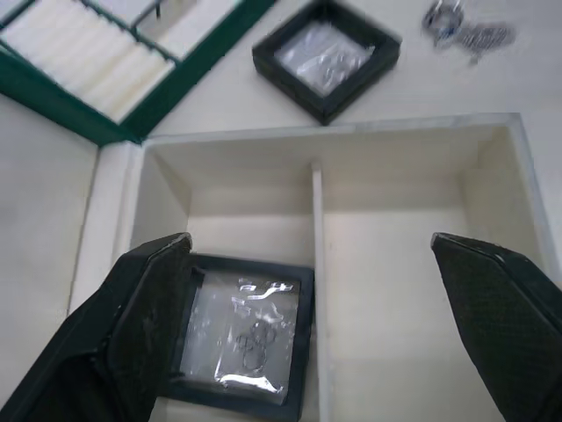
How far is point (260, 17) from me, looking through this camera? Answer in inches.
around 10.2 inches
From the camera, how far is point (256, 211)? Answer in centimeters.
around 19.5 centimeters
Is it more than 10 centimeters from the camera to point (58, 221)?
yes
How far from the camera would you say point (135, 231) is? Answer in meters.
around 0.154 meters
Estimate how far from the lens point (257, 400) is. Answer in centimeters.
around 15.3 centimeters
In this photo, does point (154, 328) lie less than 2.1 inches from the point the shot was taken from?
no
